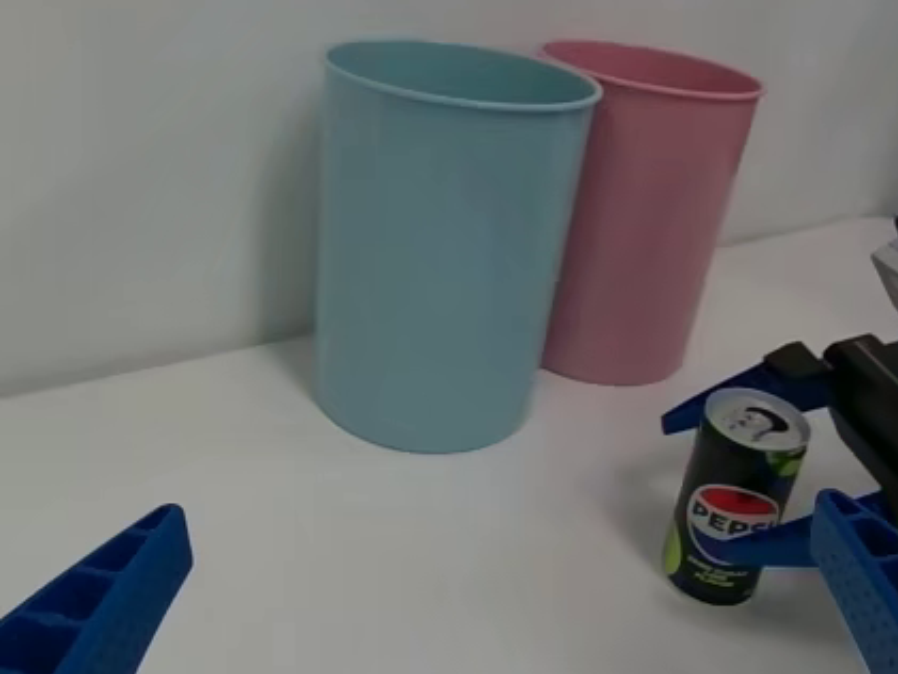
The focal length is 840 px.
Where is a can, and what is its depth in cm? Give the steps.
Location: (745, 463)
Edge pixels: (705, 601), (765, 394)
Apparent size = √((765 - 705)² + (601 - 394)²) = 216 px
Actual size ≈ 10.8 cm
Depth = focal length · actual size / apparent size = 840 · 10.8 / 216 = 42.0 cm
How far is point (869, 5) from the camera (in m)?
0.867
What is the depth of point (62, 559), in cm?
37.2
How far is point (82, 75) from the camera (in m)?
0.459
